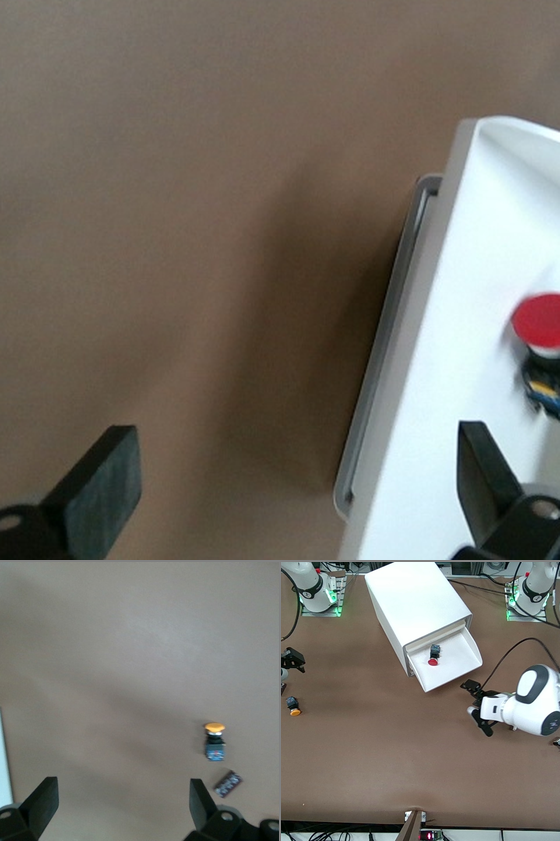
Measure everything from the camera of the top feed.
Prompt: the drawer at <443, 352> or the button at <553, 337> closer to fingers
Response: The drawer.

